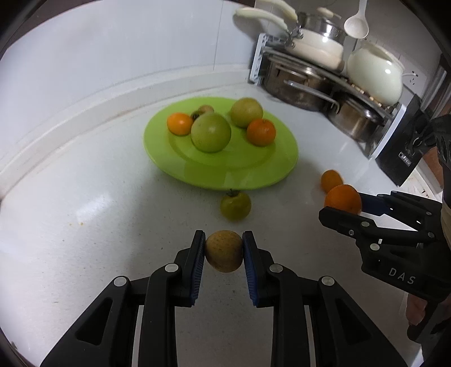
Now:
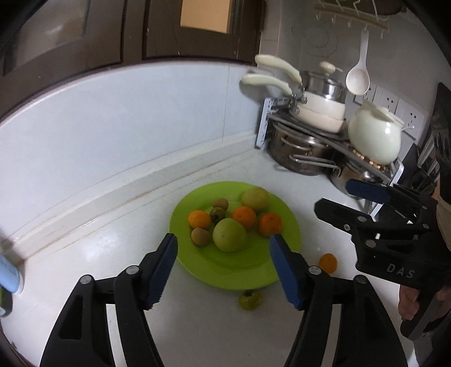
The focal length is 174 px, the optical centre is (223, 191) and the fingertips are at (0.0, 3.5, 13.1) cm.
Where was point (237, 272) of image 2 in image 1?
[219, 172]
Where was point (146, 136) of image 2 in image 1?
[133, 53]
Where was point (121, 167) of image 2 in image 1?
[104, 84]
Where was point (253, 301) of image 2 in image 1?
[239, 207]
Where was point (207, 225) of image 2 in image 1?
[188, 127]
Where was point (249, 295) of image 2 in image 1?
[234, 195]
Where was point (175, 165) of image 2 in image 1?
[161, 83]
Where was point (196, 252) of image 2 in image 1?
[174, 153]
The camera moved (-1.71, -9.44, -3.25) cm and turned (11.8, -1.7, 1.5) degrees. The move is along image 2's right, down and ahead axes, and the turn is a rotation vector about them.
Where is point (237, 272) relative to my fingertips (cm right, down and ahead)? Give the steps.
In image 1: (219, 172)
Lens distortion: too large to triangulate
Depth by eye ≈ 22.6 cm
Right of the camera ≈ 2.0 cm
Down from the camera ≈ 11.4 cm
From the fingertips = (right, down, depth) − fingertips = (2.0, 11.4, 22.6) − (0.0, 3.5, 13.1) = (2.0, 7.9, 9.5) cm
Between the fingers? no
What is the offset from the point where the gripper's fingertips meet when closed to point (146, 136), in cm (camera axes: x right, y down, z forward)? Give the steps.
In image 1: (133, 53)
Lens distortion: too large to triangulate
Depth by eye ≈ 29.3 cm
Right of the camera ≈ -14.6 cm
Down from the camera ≈ -10.4 cm
From the fingertips = (right, down, depth) − fingertips = (-14.6, -10.4, 29.3) − (0.0, 3.5, 13.1) = (-14.6, -13.9, 16.2) cm
Between the fingers? no
